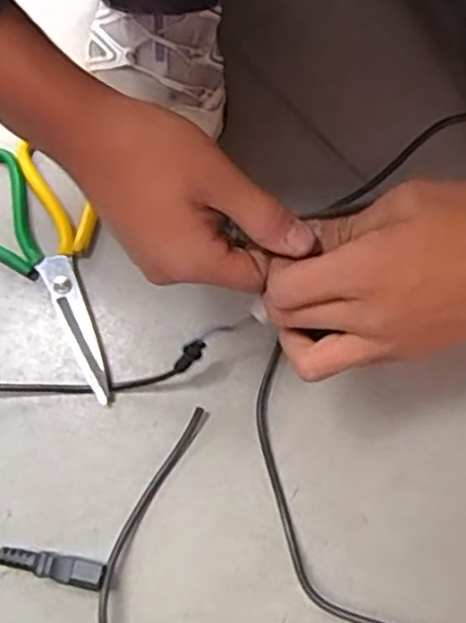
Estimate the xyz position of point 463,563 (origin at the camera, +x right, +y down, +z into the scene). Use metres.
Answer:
(0.145, 0.157, 0.431)

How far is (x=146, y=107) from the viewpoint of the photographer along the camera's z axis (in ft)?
0.98

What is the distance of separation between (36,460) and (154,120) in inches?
10.37

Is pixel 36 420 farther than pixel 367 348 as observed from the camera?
Yes

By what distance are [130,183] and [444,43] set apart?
354mm

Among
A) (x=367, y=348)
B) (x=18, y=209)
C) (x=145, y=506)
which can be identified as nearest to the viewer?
(x=367, y=348)

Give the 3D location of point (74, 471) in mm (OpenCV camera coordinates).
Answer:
(-106, 106, 453)

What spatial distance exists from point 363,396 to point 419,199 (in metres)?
0.18

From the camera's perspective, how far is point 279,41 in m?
0.53

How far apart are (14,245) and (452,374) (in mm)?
326

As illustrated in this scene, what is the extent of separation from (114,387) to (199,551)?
121 mm

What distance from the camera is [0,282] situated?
1.601 feet

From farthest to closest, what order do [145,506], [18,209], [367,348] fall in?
[18,209] → [145,506] → [367,348]

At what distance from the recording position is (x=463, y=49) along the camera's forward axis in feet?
1.71

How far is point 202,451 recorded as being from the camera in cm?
45.2

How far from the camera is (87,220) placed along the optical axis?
0.49 m

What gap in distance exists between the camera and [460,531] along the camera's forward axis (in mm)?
437

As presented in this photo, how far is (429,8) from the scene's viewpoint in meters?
0.54

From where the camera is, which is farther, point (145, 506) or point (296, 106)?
point (296, 106)

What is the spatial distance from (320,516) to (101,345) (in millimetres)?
185

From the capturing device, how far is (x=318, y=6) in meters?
0.54

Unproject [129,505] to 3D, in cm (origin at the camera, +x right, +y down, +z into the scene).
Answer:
(-6.8, 12.5, 44.2)

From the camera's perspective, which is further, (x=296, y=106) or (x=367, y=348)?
(x=296, y=106)
